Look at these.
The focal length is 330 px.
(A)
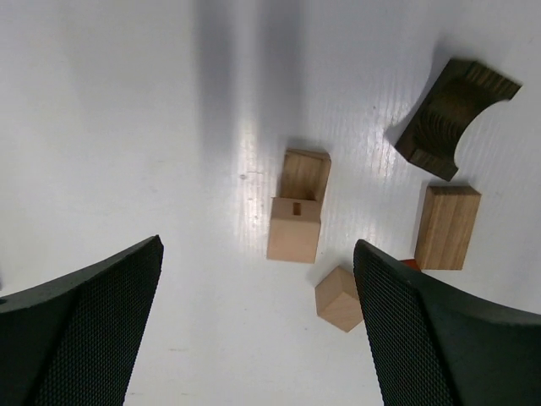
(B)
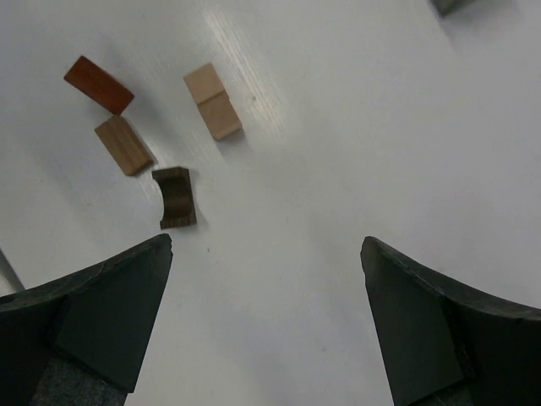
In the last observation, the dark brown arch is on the left.
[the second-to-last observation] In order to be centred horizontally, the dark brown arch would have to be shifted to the left.
